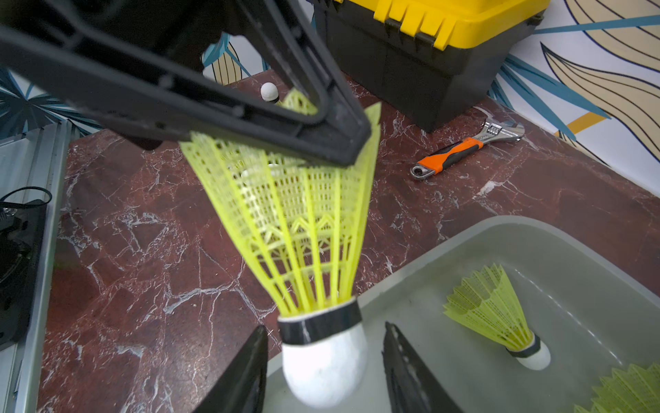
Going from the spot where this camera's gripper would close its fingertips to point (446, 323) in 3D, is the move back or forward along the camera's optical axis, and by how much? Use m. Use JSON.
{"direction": "forward", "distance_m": 0.136}

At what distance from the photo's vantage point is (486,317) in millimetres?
193

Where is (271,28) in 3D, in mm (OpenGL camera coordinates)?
(-15, 45, -64)

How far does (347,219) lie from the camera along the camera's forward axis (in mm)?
71

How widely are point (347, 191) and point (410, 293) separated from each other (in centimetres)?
20.7

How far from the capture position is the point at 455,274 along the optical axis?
25.1 cm

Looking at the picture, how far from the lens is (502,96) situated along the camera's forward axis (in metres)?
0.431

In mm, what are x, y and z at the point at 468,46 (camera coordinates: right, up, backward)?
(161, 164, -259)

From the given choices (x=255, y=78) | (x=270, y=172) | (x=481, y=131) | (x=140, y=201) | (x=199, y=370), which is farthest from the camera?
(x=255, y=78)

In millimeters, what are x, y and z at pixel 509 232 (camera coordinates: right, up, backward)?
(182, -26, -228)

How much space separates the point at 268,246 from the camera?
0.068 meters

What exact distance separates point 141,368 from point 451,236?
36.0 centimetres

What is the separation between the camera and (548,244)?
21.7cm

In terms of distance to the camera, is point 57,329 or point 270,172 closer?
point 270,172

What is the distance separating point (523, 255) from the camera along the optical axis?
238 millimetres

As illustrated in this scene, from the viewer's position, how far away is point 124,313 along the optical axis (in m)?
0.261

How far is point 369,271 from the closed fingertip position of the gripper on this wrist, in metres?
0.181

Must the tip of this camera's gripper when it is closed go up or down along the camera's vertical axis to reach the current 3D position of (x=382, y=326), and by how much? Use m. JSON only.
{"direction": "down", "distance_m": 0.063}

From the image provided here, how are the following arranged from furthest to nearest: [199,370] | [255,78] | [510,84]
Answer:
[255,78], [510,84], [199,370]

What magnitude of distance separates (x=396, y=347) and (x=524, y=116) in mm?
509

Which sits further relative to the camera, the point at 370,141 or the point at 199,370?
the point at 199,370

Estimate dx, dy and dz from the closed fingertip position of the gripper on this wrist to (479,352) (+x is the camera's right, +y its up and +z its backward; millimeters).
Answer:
(144, -79, -121)

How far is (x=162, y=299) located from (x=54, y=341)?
113 millimetres

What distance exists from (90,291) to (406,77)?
0.497 m

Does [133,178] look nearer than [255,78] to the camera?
Yes

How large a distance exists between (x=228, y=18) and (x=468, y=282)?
287 mm

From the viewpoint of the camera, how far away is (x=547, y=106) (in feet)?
1.248
